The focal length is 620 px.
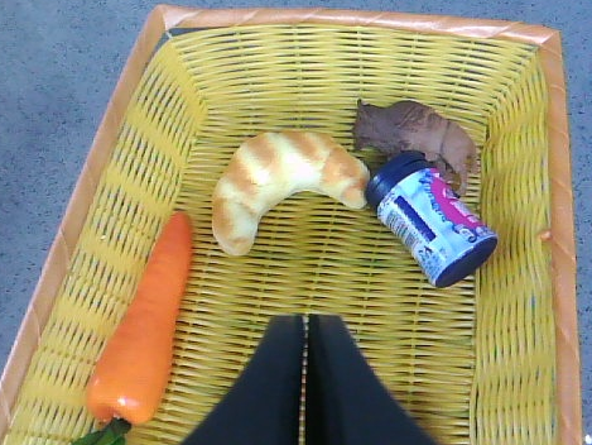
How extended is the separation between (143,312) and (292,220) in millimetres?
118

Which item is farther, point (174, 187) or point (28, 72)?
point (28, 72)

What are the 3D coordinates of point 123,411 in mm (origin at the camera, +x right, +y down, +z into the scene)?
(-95, 104, 348)

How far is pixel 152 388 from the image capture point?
358 millimetres

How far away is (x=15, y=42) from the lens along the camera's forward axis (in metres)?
0.552

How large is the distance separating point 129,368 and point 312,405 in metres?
0.284

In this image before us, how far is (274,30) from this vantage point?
1.448 feet

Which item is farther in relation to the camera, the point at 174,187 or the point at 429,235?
the point at 174,187

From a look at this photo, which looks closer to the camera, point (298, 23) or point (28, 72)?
point (298, 23)

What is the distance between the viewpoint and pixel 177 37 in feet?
1.479

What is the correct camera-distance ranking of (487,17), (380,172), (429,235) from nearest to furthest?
1. (429,235)
2. (380,172)
3. (487,17)

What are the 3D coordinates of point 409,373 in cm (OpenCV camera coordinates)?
(6.9, 9.1, 37.7)

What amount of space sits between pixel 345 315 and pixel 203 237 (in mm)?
112

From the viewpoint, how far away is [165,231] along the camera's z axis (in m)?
0.420

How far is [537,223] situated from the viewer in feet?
1.194

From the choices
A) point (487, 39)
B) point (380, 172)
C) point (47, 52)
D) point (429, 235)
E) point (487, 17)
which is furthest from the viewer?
point (47, 52)

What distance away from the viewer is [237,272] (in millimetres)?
420

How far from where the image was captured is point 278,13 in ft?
1.440

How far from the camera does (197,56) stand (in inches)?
18.00

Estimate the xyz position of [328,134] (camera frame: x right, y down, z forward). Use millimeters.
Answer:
(24, -65, 460)

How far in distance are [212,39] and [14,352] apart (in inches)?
9.74

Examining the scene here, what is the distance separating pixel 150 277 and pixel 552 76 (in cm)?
28.8

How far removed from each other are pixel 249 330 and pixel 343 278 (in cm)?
7.0
